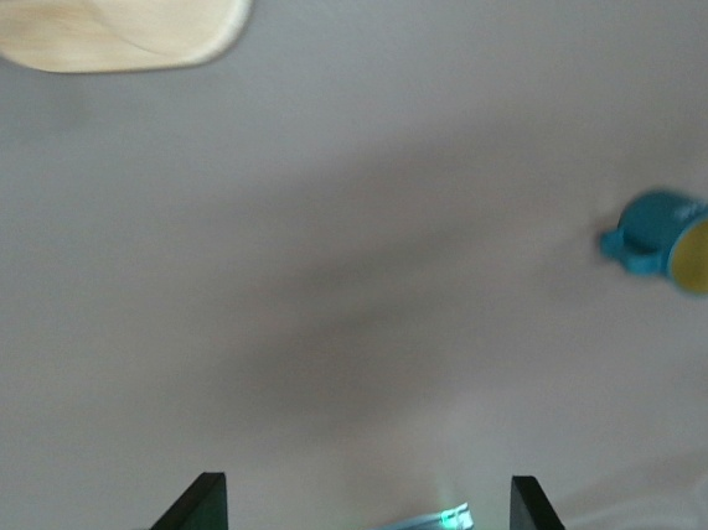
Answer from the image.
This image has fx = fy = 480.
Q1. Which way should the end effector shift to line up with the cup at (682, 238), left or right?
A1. right

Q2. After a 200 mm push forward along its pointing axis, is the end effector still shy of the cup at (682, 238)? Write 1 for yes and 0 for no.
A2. 1

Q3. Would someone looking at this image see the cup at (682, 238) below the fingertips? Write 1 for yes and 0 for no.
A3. 0

